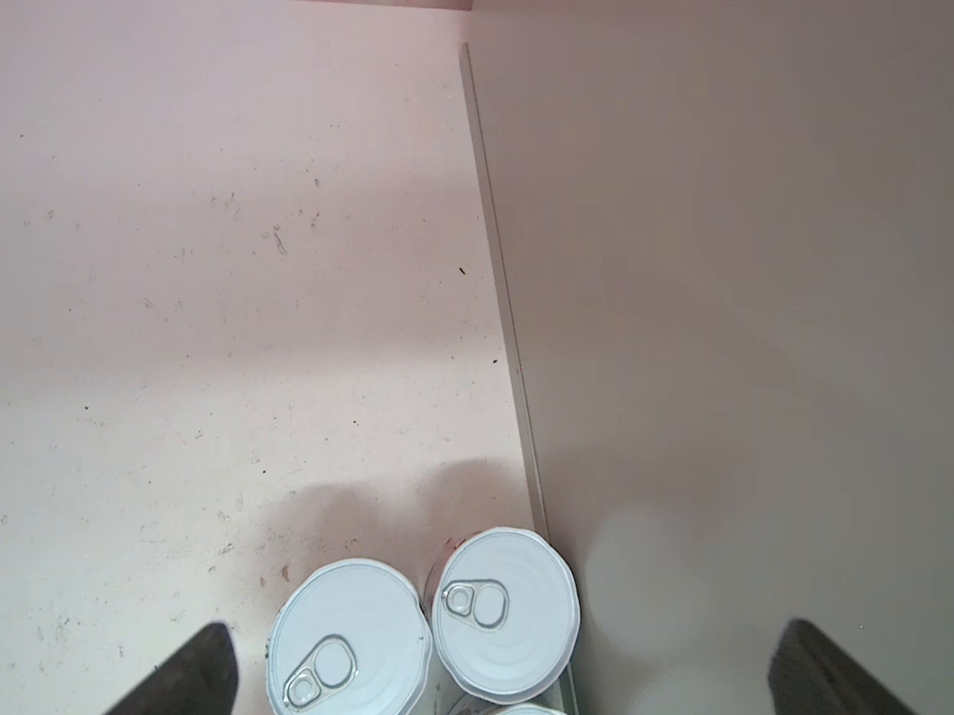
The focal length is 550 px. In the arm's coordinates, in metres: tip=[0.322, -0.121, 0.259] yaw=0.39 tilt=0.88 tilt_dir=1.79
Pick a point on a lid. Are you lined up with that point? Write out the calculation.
Lid: pixel (352, 635)
Spot straight below the gripper: (413, 620)
Offset right in the image ≈ -0.028 m
Offset up in the image ≈ -0.006 m
Image right, in the arm's axes = (cos(yaw), sin(yaw)) = (cos(0.39), sin(0.39)) = (0.925, 0.380)
Image up, in the arm's axes = (-sin(yaw), cos(yaw)) = (-0.380, 0.925)
Move = offset right × image right + offset up × image up = -0.028 × (0.925, 0.380) + (-0.006) × (-0.380, 0.925) = (-0.024, -0.016) m
New position = tip + move = (0.322, -0.121) + (-0.024, -0.016) = (0.298, -0.137) m
Distance to move = √((-0.024)² + (-0.016)²) = 0.029 m
Lined up (within 0.02 m)? 0.029 ≥ 0.02, so no
